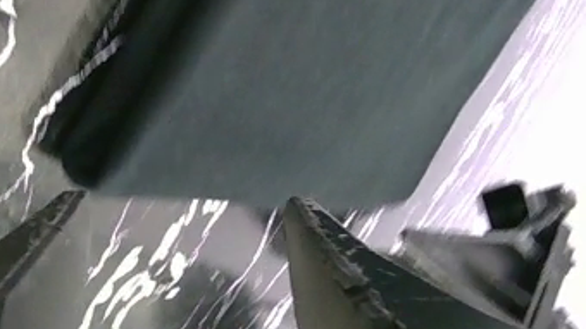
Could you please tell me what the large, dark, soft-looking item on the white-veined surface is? It is a piece of dark fabric, possibly a folded garment.
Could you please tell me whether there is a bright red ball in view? No, there is no bright red ball in view.
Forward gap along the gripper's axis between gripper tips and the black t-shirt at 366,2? 101 mm.
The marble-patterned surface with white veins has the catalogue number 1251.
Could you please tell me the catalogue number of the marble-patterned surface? 1251
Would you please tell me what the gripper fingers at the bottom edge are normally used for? Grasping and holding objects
